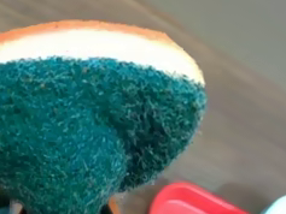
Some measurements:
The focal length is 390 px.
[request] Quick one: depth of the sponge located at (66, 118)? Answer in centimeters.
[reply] about 7.2 centimeters
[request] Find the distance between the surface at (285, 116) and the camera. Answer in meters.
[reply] about 0.599 meters
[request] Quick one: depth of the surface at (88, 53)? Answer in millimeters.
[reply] about 71 millimeters
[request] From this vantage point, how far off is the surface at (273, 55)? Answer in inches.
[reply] about 21.8 inches
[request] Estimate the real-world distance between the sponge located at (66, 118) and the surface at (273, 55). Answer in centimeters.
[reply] about 51.9 centimeters
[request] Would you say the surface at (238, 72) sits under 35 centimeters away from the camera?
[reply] no
